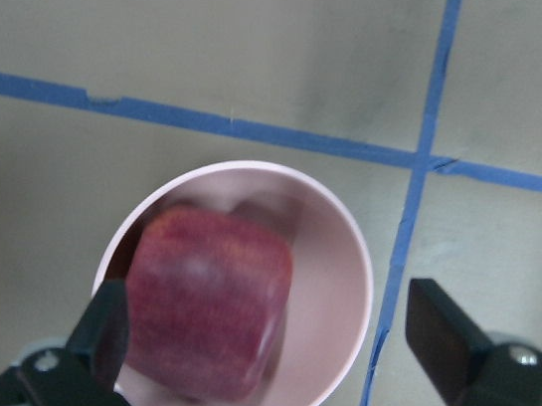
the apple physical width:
0.067 m
